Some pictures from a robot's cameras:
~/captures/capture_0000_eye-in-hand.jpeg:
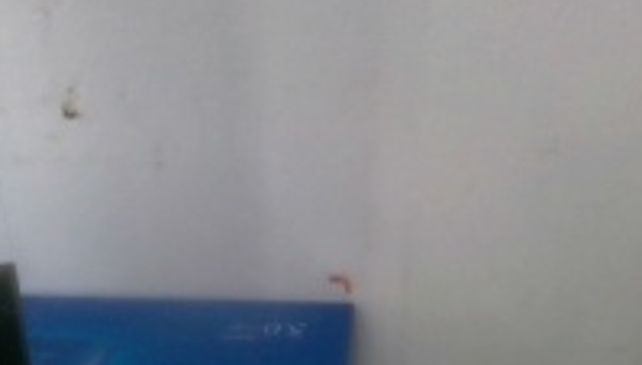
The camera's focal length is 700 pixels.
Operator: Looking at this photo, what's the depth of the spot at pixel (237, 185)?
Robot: Approximately 29.6 centimeters.
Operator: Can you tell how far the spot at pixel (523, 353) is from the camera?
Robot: Approximately 30.5 centimeters.
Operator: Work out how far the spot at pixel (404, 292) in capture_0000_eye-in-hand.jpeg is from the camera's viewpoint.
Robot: Approximately 30.2 centimeters.
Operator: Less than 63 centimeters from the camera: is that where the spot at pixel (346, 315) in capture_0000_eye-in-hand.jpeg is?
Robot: Yes.
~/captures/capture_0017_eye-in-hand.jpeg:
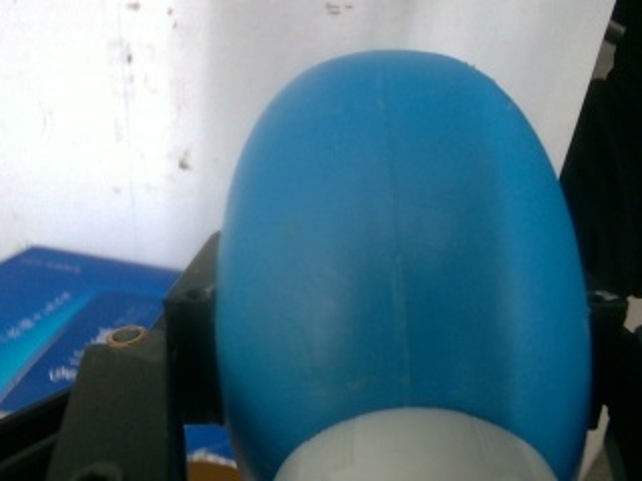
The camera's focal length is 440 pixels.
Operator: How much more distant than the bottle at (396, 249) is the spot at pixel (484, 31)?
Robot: Approximately 18.9 centimeters.
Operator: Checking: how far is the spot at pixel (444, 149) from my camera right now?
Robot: Approximately 7.2 centimeters.
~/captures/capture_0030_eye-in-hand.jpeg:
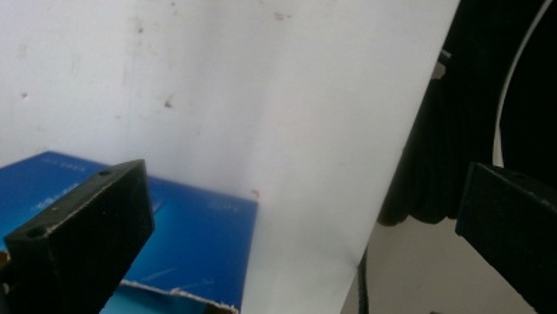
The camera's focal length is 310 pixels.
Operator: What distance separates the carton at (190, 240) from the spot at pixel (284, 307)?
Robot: Approximately 21.0 centimeters.
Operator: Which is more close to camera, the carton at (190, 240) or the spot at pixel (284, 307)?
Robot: The carton at (190, 240).
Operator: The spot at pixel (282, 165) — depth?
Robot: Approximately 34.3 centimeters.
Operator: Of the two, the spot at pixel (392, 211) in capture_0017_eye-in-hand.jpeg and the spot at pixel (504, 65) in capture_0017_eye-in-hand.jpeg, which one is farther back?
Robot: The spot at pixel (504, 65) in capture_0017_eye-in-hand.jpeg.
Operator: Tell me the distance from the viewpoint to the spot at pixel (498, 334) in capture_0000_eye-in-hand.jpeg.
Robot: Approximately 30.3 centimeters.
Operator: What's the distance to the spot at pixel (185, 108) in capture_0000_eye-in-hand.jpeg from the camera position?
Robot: Approximately 28.9 centimeters.
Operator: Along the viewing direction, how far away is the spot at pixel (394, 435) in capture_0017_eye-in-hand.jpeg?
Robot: Approximately 5.6 centimeters.
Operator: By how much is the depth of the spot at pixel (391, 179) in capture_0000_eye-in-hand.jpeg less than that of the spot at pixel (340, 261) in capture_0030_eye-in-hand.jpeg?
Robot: 9.1 centimeters.
